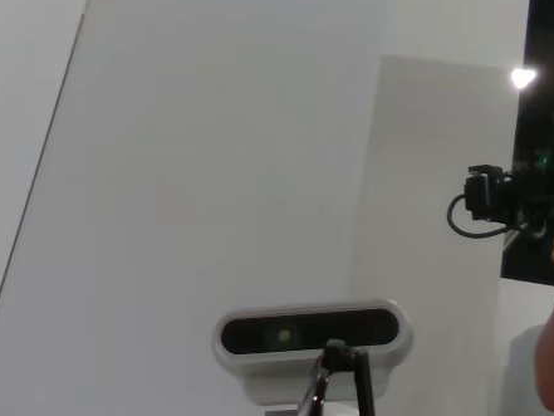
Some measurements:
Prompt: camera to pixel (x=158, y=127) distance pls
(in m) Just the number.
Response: 0.95

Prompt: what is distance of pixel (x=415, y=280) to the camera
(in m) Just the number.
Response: 1.98

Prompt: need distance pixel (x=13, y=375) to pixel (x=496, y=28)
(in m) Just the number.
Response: 1.80

